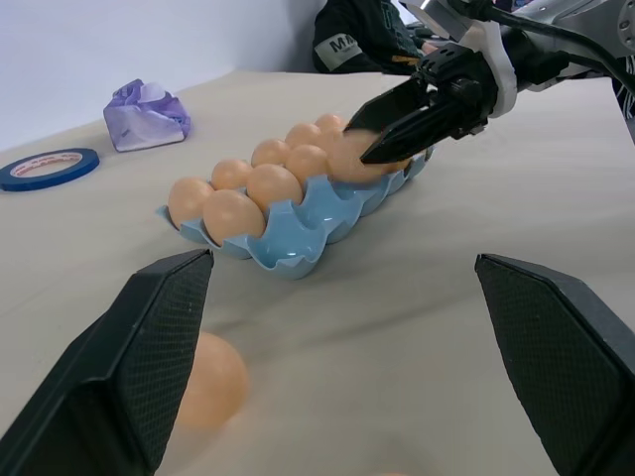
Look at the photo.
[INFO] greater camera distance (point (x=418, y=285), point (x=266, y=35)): Point (x=266, y=35)
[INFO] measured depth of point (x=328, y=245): 296 millimetres
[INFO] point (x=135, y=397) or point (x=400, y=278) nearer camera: Point (x=135, y=397)
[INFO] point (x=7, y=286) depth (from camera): 288 millimetres
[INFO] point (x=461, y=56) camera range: 260 millimetres
